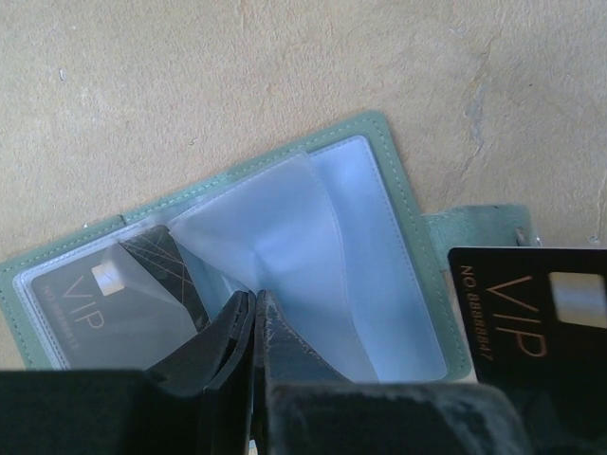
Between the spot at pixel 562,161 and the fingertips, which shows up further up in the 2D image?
the spot at pixel 562,161
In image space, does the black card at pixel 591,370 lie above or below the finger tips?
below
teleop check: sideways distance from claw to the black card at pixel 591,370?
right 2.8 inches
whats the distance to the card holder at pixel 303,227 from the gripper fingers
1.3 inches
